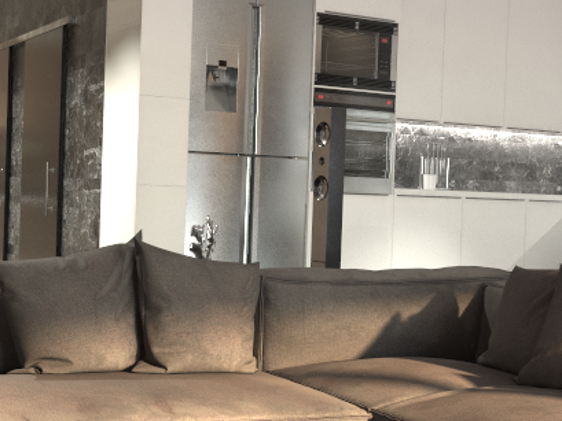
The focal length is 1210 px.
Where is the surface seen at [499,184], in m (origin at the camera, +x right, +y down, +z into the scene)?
(1.67, -0.20, 9.28)

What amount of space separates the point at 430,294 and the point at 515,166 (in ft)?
18.1

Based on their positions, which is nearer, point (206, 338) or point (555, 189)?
point (206, 338)

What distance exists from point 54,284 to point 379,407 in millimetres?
958

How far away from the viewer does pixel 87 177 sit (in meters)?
7.65

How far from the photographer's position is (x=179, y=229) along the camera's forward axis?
700 centimetres

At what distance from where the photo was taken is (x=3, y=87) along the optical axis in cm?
961

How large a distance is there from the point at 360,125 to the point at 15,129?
3059mm

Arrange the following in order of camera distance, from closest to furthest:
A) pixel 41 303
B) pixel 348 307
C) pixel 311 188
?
pixel 41 303 < pixel 348 307 < pixel 311 188

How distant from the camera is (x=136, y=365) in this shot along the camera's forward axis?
11.0 ft

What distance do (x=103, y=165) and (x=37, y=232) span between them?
4.70 ft

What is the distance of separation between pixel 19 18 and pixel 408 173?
10.6 ft

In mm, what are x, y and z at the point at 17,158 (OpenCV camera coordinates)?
(-2042, -404, 9326)

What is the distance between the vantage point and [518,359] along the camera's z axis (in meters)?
3.56

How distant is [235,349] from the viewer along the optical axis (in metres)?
3.49

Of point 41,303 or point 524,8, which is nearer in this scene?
point 41,303

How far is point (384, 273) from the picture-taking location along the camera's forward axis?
4089 millimetres

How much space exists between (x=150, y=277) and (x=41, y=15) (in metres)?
5.74

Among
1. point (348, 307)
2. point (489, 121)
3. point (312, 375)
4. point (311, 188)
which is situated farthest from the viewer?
point (489, 121)

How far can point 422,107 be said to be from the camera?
329 inches

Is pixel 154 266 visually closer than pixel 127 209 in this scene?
Yes

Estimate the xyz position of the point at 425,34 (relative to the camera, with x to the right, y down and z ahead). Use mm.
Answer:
(994, -1211, 8363)

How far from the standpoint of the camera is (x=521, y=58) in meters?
8.90
